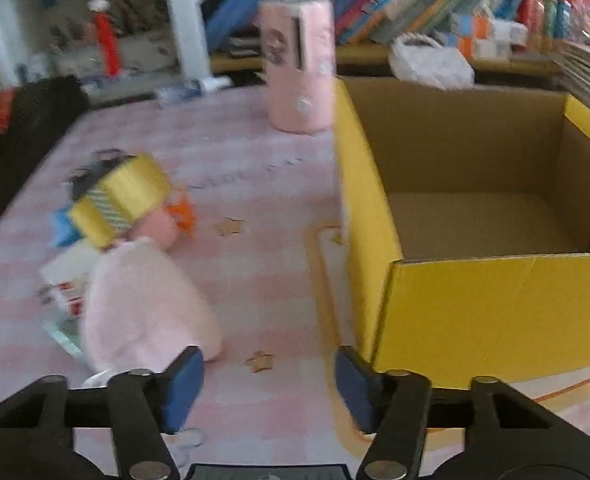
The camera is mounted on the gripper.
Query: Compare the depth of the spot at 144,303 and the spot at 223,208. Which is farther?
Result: spot at 223,208
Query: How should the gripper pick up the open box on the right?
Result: Grip one thin side wall gently
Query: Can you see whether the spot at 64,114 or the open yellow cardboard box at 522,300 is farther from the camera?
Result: spot at 64,114
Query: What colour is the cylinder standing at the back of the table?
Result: Pink
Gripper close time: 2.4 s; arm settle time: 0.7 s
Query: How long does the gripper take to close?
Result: The gripper takes 2.4 s to close.
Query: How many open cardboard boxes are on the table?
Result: One
